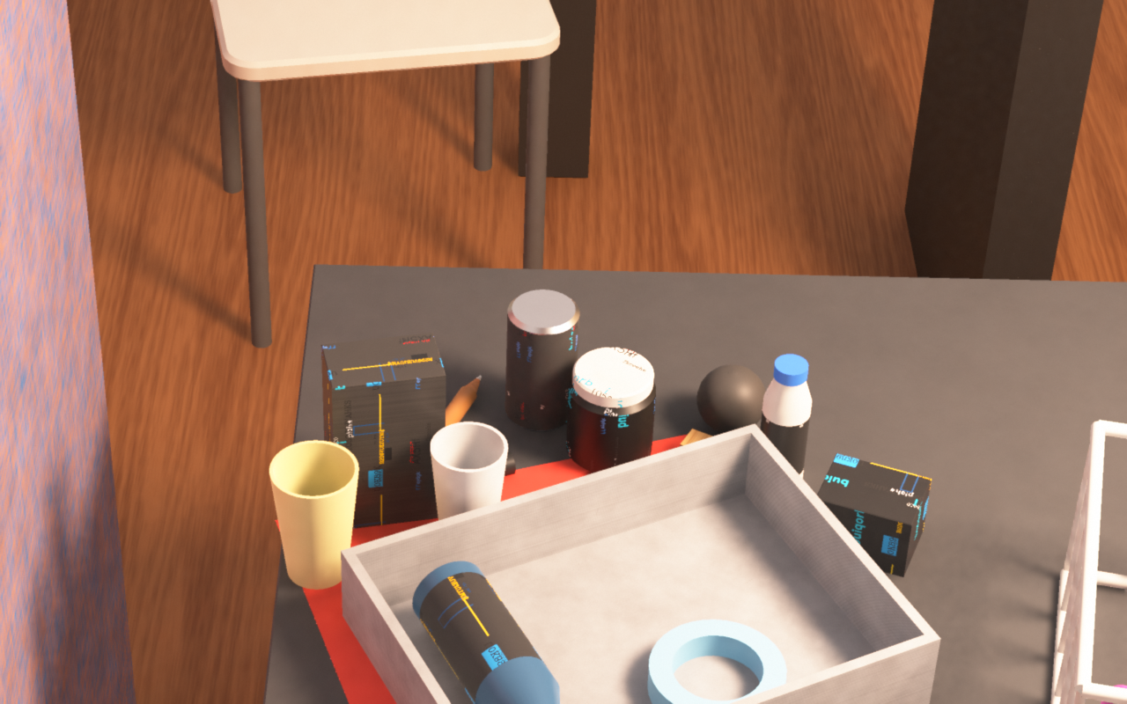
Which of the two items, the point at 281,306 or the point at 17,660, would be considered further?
the point at 281,306

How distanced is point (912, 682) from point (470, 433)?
17.13 inches

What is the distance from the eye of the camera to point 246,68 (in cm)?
324.7

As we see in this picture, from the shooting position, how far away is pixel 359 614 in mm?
2135

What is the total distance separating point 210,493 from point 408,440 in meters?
1.120

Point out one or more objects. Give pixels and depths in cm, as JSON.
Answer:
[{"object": "bottle", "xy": [788, 410], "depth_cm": 227.1}]

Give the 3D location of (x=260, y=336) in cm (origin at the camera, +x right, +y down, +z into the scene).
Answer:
(-41.7, -2.1, 351.7)

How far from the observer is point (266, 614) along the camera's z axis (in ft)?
10.226

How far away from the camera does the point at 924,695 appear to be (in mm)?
2115

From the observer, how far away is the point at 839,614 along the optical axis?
220.0 cm

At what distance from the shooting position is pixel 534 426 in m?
2.376

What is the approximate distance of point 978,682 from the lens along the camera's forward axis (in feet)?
7.041

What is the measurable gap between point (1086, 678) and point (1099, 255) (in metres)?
1.949

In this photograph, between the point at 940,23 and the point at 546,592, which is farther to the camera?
the point at 940,23

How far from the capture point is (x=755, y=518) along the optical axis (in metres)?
2.294

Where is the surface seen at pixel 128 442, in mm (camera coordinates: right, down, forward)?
(-571, 119, 3363)

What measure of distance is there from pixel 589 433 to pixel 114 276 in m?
1.506
